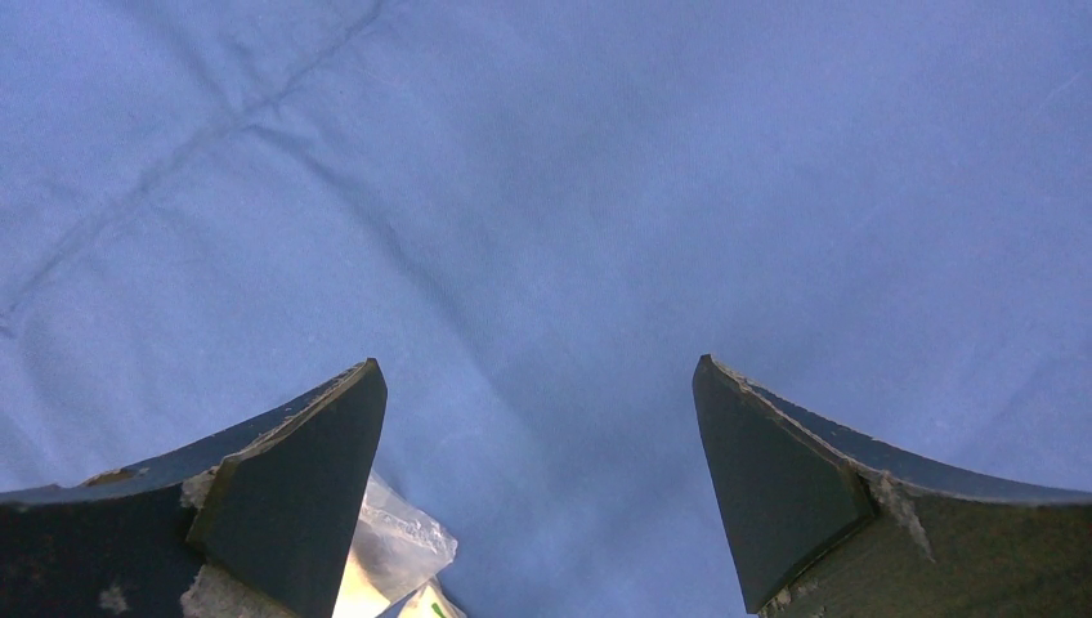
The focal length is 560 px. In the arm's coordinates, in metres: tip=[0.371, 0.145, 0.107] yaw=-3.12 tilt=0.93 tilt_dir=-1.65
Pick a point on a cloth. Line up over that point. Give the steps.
Cloth: at (532, 198)
Spot straight below the gripper: (511, 357)
Gap right in the image ≈ 0.010 m
Gap up in the image ≈ 0.070 m
Image right, in the arm's axes = (cos(yaw), sin(yaw)) = (cos(-3.12), sin(-3.12)) = (-1.000, -0.022)
Image up, in the arm's axes = (-sin(yaw), cos(yaw)) = (0.022, -1.000)
Move = gap right × image right + gap up × image up = 0.010 × (-1.000, -0.022) + 0.070 × (0.022, -1.000) = (-0.008, -0.070) m
Target = tip + move = (0.371, 0.145) + (-0.008, -0.070) = (0.363, 0.075) m
Distance to move = √((-0.008)² + (-0.070)²) = 0.070 m
Lined up before the move (within 0.02 m)? 0.070 ≥ 0.02, so no
